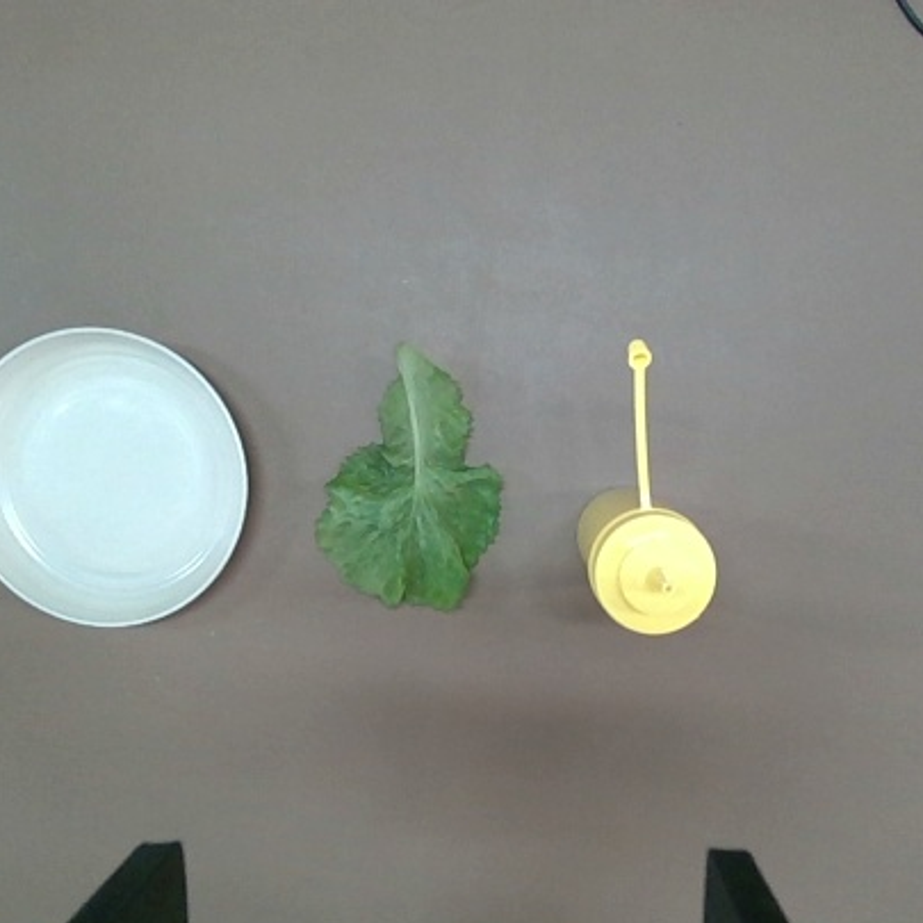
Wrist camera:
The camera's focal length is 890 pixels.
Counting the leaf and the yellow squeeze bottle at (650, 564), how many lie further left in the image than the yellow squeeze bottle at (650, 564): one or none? one
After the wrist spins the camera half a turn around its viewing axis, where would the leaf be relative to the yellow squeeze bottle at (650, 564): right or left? right
